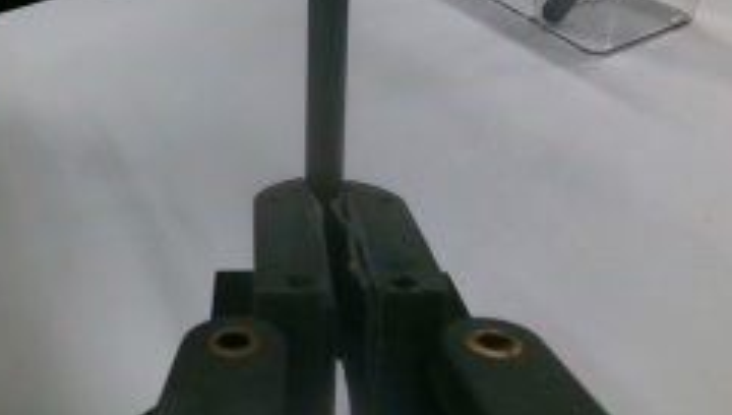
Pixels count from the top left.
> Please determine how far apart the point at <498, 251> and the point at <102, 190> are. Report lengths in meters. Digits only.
0.164
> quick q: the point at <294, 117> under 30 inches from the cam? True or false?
true
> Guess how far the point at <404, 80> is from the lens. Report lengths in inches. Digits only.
12.5
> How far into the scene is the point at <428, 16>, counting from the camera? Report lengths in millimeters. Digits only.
358
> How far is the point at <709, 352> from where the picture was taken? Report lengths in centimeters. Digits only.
20.2
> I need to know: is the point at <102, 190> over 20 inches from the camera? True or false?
false
